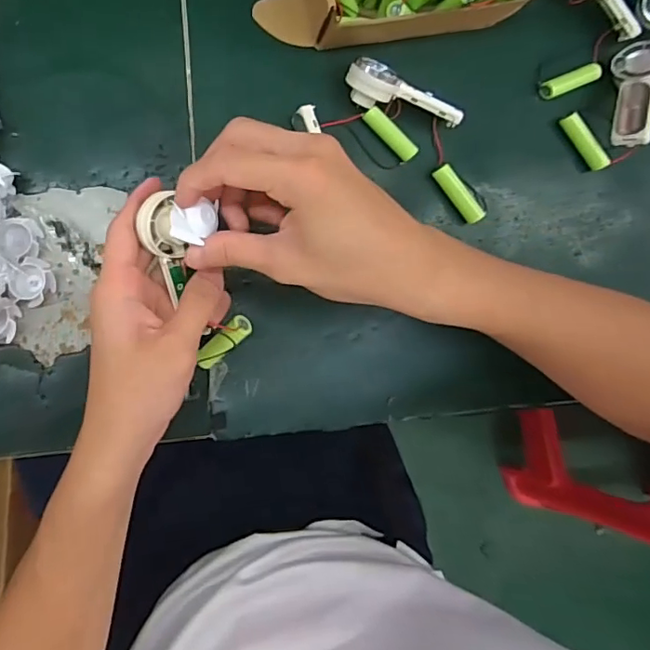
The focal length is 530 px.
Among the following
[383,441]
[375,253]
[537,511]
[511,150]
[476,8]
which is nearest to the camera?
[375,253]

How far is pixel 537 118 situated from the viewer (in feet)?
1.49

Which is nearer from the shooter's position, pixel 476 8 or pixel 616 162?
pixel 476 8

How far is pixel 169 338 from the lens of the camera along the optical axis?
275mm

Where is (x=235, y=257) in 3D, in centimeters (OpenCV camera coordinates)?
(-5.0, -3.9, 27.7)

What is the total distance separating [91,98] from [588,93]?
0.41 metres

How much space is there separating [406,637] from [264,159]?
11.99 inches

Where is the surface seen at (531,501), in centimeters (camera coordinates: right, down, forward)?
(38.1, 32.1, 124.1)

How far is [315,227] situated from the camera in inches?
9.91

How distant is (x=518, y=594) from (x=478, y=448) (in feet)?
0.89

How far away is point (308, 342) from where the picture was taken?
1.348 ft

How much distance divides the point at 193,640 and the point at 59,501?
17.7 centimetres

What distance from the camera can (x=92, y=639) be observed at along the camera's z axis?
342 mm

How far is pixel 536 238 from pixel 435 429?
872mm

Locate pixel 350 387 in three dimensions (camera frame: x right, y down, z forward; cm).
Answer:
(1.2, 4.0, 42.3)

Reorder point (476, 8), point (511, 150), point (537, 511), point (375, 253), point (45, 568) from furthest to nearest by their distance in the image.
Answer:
1. point (537, 511)
2. point (511, 150)
3. point (476, 8)
4. point (45, 568)
5. point (375, 253)

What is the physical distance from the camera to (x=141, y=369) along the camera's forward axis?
0.895 ft

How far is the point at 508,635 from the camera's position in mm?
362

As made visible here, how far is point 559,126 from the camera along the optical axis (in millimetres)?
454

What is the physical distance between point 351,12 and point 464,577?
3.931 feet

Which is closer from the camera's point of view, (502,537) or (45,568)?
(45,568)

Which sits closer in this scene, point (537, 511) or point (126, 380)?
point (126, 380)

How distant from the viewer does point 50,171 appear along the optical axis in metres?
0.34
